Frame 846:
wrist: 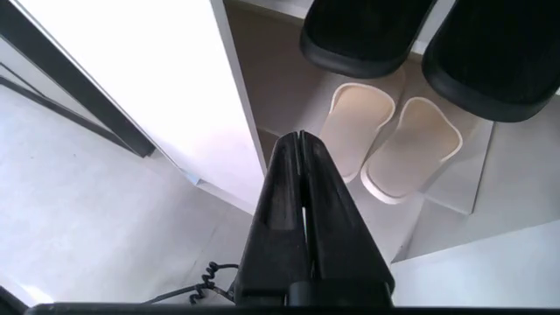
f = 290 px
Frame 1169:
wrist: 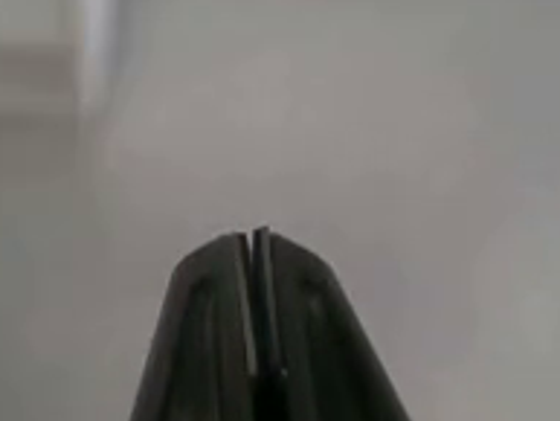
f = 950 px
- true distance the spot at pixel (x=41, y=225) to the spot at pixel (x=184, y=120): 0.17 meters.
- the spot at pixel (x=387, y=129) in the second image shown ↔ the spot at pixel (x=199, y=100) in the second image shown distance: 0.19 meters.
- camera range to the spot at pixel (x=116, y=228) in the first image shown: 0.80 meters.
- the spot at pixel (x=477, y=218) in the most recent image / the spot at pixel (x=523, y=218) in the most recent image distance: 0.05 meters.
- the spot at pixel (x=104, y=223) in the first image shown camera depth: 0.81 meters.
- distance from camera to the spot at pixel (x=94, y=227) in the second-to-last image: 0.81 meters.
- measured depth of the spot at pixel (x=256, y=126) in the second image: 0.93 meters.
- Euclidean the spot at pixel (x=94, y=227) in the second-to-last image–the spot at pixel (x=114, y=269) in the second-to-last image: 0.14 meters.
